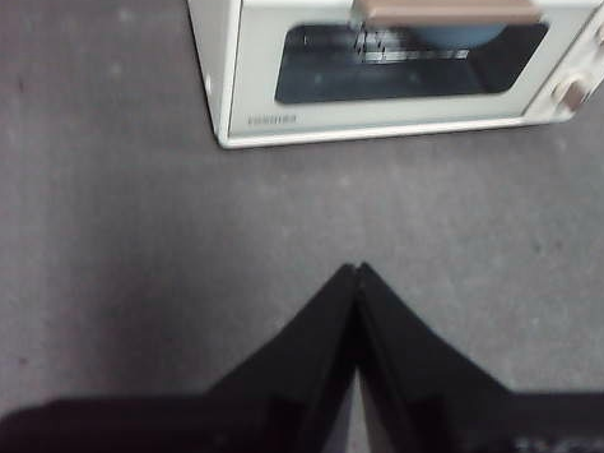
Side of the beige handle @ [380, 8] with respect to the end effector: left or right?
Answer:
Right.
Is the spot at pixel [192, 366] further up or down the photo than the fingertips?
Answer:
Down.
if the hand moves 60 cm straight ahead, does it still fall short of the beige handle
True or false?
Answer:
False.
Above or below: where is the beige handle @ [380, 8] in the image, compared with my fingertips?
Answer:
Above.
